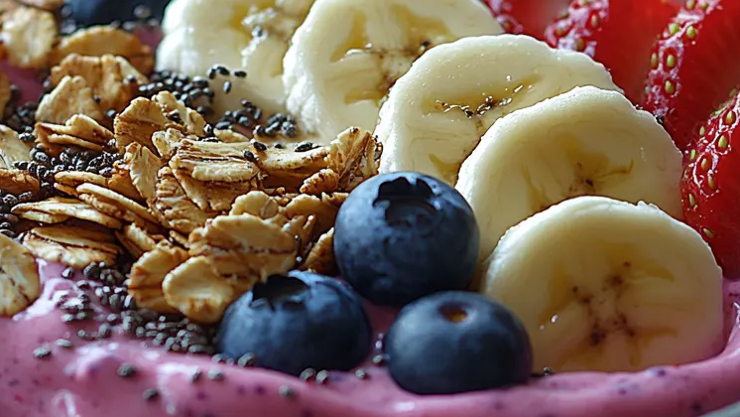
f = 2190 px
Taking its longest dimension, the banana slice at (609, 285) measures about 2.8 cm.
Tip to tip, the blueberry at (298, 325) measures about 1.7 cm.
